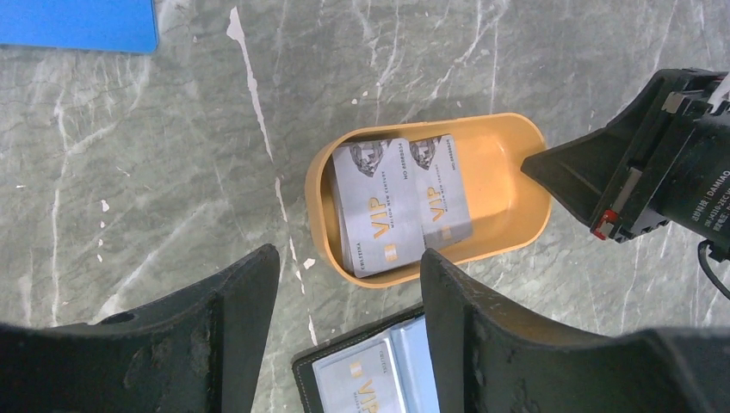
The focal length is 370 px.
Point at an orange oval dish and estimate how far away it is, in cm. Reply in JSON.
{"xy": [498, 139], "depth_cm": 31.7}
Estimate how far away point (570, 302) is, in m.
0.368
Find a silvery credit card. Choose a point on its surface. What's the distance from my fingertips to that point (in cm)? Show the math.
Where the fingertips would meet: at (348, 252), depth ~ 14.9 cm
Silvery credit card: at (439, 184), depth ~ 29.3 cm
Forward = object depth - fingertip depth = 29.3 - 14.9 = 14.4 cm
Right of the fingertips ~ 6.5 cm
Down from the fingertips ~ -3.7 cm
Total distance = sqrt(forward**2 + right**2 + down**2) = sqrt(14.4**2 + 6.5**2 + (-3.7)**2) = 16.2 cm
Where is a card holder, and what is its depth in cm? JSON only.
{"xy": [353, 337], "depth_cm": 27.4}
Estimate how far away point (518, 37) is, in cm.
33.2
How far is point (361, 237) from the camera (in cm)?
24.3
